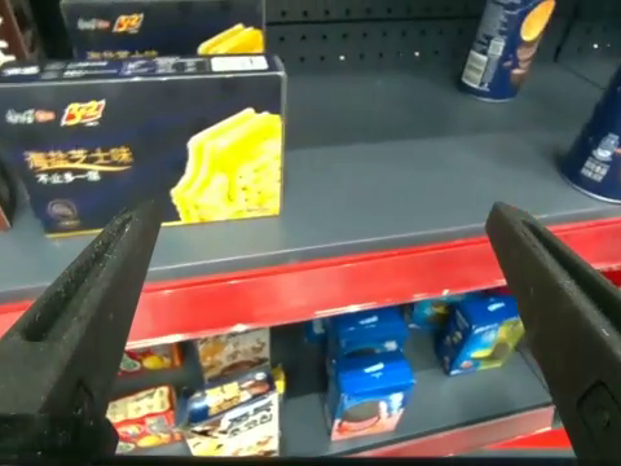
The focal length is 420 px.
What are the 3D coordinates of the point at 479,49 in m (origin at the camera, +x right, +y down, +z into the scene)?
(0.178, -0.194, 0.457)

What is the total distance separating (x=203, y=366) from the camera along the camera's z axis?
0.612m

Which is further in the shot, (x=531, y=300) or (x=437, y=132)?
(x=437, y=132)

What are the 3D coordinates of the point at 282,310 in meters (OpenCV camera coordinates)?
(-0.020, 0.053, 0.288)

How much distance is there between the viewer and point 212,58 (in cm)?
25.5

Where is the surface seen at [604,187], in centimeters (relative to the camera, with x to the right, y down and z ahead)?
(24.5, -3.8, 36.2)

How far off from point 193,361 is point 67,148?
1.610ft

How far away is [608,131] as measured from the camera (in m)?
0.342

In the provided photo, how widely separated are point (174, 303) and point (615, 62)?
66.4 centimetres

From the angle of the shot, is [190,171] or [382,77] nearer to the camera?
[190,171]

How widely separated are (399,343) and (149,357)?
37.2cm

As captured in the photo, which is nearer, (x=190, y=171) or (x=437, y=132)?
(x=190, y=171)

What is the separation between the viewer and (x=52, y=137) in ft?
0.767

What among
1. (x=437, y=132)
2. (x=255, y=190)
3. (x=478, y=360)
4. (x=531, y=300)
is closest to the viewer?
(x=531, y=300)

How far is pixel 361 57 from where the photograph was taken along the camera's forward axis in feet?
1.687

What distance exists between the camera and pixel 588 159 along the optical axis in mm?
363

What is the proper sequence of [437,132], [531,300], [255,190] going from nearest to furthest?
1. [531,300]
2. [255,190]
3. [437,132]

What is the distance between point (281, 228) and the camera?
0.307 m

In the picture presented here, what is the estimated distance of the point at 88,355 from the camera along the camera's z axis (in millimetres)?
79

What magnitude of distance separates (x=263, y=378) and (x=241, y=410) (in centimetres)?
4.6

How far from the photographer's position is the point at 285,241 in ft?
0.975

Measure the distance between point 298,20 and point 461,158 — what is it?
23.7 centimetres

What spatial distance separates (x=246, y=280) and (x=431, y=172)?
0.197 metres
